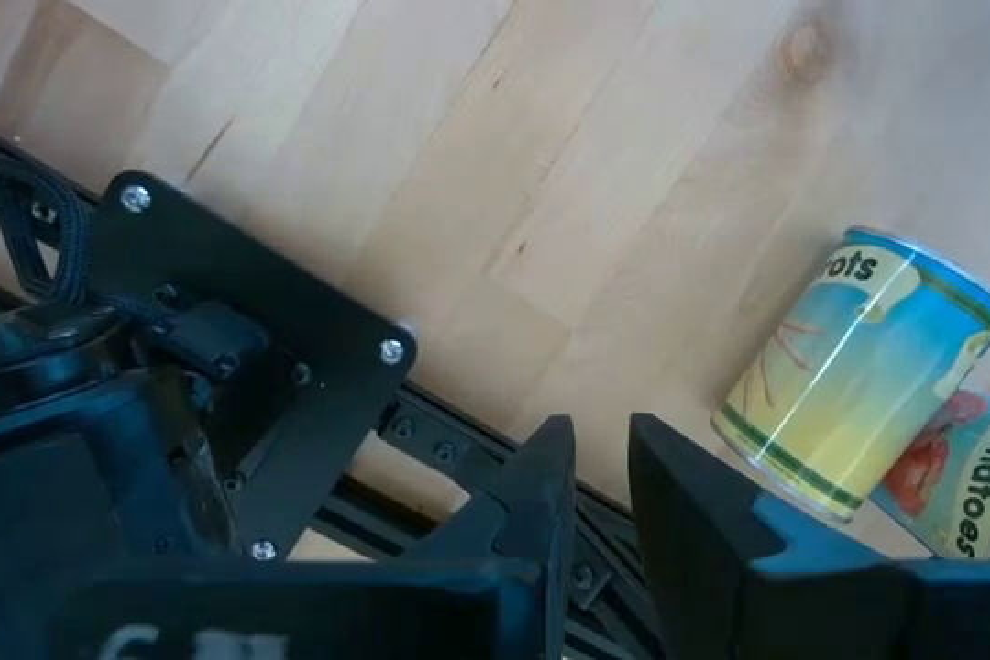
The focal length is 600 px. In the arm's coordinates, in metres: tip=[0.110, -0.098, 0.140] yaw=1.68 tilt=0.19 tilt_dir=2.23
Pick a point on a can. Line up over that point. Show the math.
Can: at (893, 321)
Spot straight below the gripper: (505, 293)
Error right in the picture ≈ 0.131 m
Error up in the picture ≈ -0.002 m
Picture right, in the arm's axes = (cos(yaw), sin(yaw)) = (cos(1.68), sin(1.68)) = (-0.109, 0.994)
Picture up, in the arm's axes = (-sin(yaw), cos(yaw)) = (-0.994, -0.109)
Move = error right · picture right + error up · picture up = 0.131 · (-0.109, 0.994) + (-0.002) · (-0.994, -0.109) = (-0.012, 0.130) m
Target = tip + move = (0.110, -0.098) + (-0.012, 0.130) = (0.098, 0.032) m
Length of the move = √((-0.012)² + 0.130²) = 0.131 m
Already lined up (within 0.02 m)? 0.131 ≥ 0.02, so no
